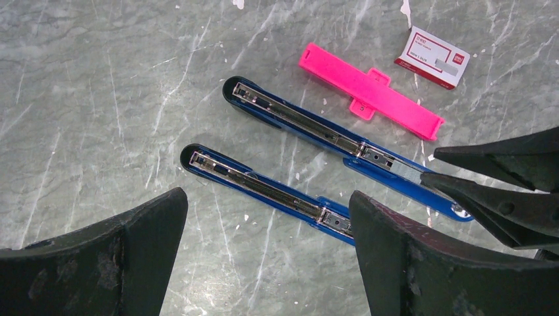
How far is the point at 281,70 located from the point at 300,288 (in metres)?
0.23

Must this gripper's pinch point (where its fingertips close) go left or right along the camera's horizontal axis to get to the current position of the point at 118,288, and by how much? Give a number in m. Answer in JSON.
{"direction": "left", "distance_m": 0.043}

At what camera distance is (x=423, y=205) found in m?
0.30

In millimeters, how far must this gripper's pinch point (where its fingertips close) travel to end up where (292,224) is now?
153

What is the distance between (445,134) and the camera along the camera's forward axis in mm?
302

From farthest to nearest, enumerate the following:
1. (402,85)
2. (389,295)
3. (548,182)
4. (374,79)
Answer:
1. (402,85)
2. (374,79)
3. (548,182)
4. (389,295)

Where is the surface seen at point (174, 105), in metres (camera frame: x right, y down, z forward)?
(-0.106, -0.055, 0.289)

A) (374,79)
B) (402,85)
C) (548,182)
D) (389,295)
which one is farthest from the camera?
(402,85)

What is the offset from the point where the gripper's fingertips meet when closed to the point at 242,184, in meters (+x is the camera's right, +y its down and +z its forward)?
(-0.028, 0.005, 0.120)

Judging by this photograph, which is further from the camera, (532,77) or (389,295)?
(532,77)

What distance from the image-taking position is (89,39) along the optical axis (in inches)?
11.29

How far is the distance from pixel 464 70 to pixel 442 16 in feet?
0.21

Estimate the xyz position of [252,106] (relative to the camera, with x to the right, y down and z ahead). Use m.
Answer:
(-0.025, -0.050, 0.267)

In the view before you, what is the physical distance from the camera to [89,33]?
287 millimetres

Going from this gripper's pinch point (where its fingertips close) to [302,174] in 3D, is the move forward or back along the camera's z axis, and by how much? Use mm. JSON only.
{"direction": "forward", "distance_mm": 145}

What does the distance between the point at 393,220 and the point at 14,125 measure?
0.36m

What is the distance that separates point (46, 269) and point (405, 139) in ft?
1.00

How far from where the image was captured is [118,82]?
0.942 feet

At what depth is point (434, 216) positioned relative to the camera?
300 millimetres

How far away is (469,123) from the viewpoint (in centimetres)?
30.3

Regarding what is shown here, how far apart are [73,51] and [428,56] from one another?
0.36 meters

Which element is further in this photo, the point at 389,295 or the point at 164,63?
the point at 164,63

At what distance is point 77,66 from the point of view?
0.29m

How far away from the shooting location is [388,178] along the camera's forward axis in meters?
0.29

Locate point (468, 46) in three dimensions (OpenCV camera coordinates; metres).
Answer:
(0.206, -0.123, 0.305)

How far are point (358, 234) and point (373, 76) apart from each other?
8.19 inches

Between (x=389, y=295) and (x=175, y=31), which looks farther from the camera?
(x=175, y=31)
